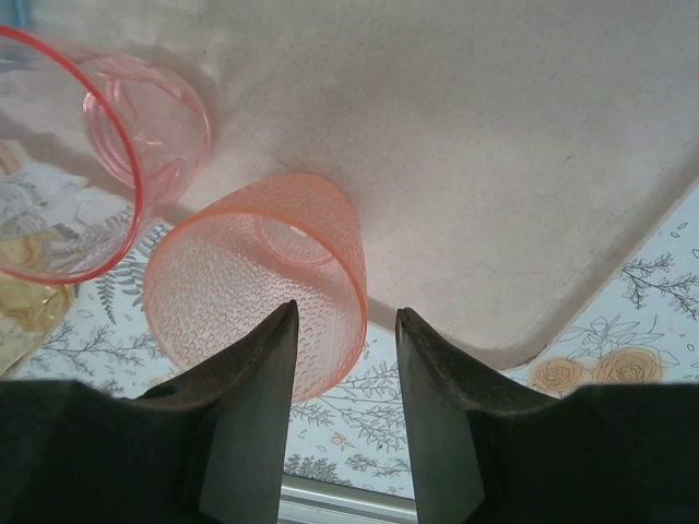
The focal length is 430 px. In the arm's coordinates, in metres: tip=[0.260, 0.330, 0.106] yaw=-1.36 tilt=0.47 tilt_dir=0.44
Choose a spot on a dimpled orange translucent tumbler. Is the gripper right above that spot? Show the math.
Dimpled orange translucent tumbler: pixel (277, 240)
Going straight down, the gripper lands at: (368, 229)
Gap right in the picture: about -0.049 m
Gap up in the picture: about -0.007 m
Picture right, in the arm's axes = (cos(yaw), sin(yaw)) = (cos(-1.36), sin(-1.36)) = (0.209, -0.978)
Picture up, in the arm's axes = (-sin(yaw), cos(yaw)) = (0.978, 0.209)
Move = gap right * picture right + gap up * picture up = -0.049 * (0.209, -0.978) + (-0.007) * (0.978, 0.209) = (-0.017, 0.046) m
Target = tip + move = (0.260, 0.330) + (-0.017, 0.046) = (0.243, 0.376) m
Length of the move = sqrt((-0.017)^2 + 0.046^2) = 0.049 m
Lined up (within 0.02 m)? 0.049 >= 0.02, so no
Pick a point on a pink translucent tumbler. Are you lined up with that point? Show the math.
Pink translucent tumbler: pixel (67, 106)
Going straight down, the gripper lands at: (368, 229)
Gap right in the picture: about -0.154 m
Gap up in the picture: about 0.061 m
Picture right, in the arm's axes = (cos(yaw), sin(yaw)) = (cos(-1.36), sin(-1.36)) = (0.209, -0.978)
Picture up, in the arm's axes = (-sin(yaw), cos(yaw)) = (0.978, 0.209)
Move = gap right * picture right + gap up * picture up = -0.154 * (0.209, -0.978) + 0.061 * (0.978, 0.209) = (0.027, 0.163) m
Target = tip + move = (0.260, 0.330) + (0.027, 0.163) = (0.287, 0.493) m
Length of the move = sqrt(0.027^2 + 0.163^2) = 0.165 m
Lined up (within 0.02 m)? 0.165 >= 0.02, so no
